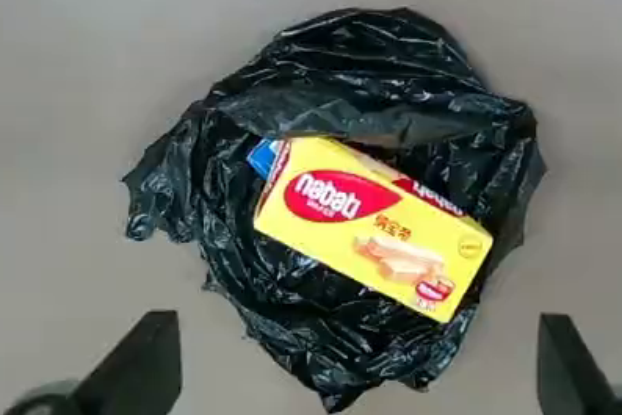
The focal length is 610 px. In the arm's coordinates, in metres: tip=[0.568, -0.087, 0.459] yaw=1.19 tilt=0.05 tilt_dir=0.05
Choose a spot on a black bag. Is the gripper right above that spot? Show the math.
Black bag: at (383, 82)
Where the gripper would land: (382, 119)
Gap right in the image ≈ -0.001 m
Gap up in the image ≈ 0.020 m
Image right, in the arm's axes = (cos(yaw), sin(yaw)) = (cos(1.19), sin(1.19)) = (0.372, 0.928)
Image up, in the arm's axes = (-sin(yaw), cos(yaw)) = (-0.928, 0.372)
Move = gap right · image right + gap up · image up = -0.001 · (0.372, 0.928) + 0.020 · (-0.928, 0.372) = (-0.019, 0.007) m
Goal = tip + move = (0.568, -0.087) + (-0.019, 0.007) = (0.549, -0.080) m
Length of the move = √((-0.019)² + 0.007²) = 0.02025 m
Lined up (within 0.02 m)? 0.02025 ≥ 0.02, so no
